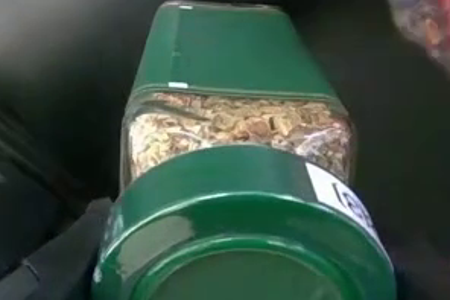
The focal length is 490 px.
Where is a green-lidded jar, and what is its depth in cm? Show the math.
Position in the image: (247, 288)
Opposite edges: (124, 185), (376, 235)
Size in the image = √((376 - 124)² + (235 - 185)²) = 257 px
Physical size ≈ 3.7 cm
Distance from the camera = focal length · physical size / size in the image = 490 · 3.7 / 257 = 7.1 cm
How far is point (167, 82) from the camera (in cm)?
9.3
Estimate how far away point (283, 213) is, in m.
0.064
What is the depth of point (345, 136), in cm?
8.7
